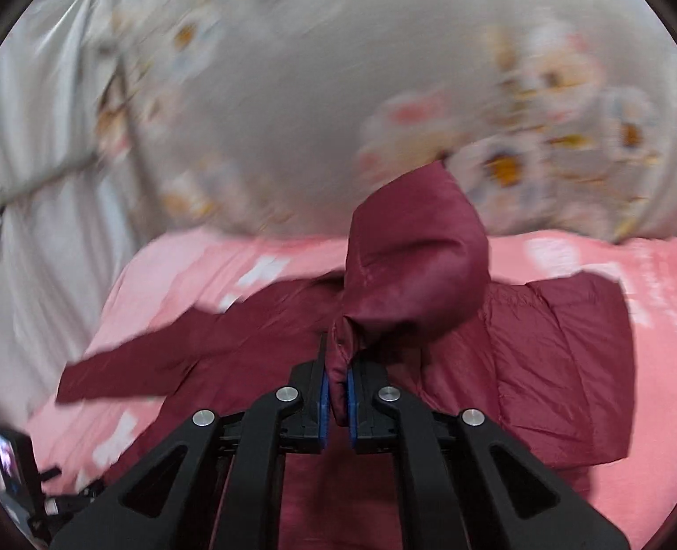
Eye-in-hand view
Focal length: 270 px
How far from the camera would you say the spot at pixel (295, 278) is?
Maybe 470 mm.
How far from the spot at pixel (479, 200) is the spot at pixel (301, 441)?
I get 491 mm.
Estimate depth: the spot at pixel (532, 390).
The spot at pixel (532, 390) sits about 201 mm away.
How far away from the viewer does the spot at pixel (180, 64) sit?
It's roughly 354 mm from the lens.
Which is nearer to us in this shot, the spot at pixel (479, 200) or the spot at pixel (239, 376)?
Pretty sure it's the spot at pixel (239, 376).
Range to the spot at pixel (301, 441)?
Looks like 63 mm.
